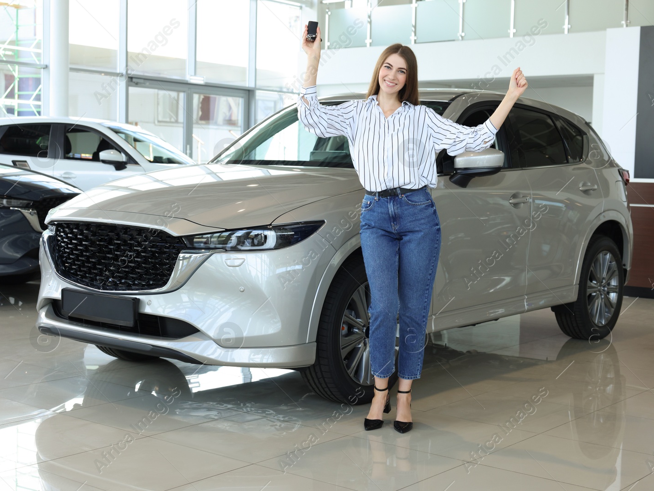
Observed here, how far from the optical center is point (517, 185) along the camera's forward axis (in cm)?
421

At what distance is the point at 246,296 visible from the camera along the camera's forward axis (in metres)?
3.11

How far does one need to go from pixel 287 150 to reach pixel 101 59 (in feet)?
40.1

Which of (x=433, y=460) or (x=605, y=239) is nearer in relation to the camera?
(x=433, y=460)

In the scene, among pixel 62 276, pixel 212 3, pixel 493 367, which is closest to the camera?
pixel 62 276

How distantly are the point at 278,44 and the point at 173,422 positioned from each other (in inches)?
660

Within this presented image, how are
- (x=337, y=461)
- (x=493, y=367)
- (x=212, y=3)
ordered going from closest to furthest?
(x=337, y=461)
(x=493, y=367)
(x=212, y=3)

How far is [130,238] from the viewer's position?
3.25m

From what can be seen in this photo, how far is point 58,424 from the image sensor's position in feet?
10.6

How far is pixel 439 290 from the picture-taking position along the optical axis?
12.2 ft

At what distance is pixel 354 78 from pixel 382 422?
12.9m

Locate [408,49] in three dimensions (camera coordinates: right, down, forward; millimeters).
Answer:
(341, -822, 3259)

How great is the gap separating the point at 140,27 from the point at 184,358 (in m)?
14.0

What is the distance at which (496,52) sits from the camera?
44.9 feet

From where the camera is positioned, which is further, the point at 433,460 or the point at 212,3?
the point at 212,3

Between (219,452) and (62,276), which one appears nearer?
(219,452)

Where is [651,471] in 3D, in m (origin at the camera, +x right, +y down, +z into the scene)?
(1.21, 0.84, 2.90)

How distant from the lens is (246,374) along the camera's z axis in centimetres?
421

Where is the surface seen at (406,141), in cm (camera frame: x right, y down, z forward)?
(32, -42, 315)

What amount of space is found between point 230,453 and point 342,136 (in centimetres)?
175

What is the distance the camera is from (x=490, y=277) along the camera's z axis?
403 cm

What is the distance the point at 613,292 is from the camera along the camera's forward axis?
5415mm

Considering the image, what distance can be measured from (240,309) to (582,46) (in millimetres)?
11182
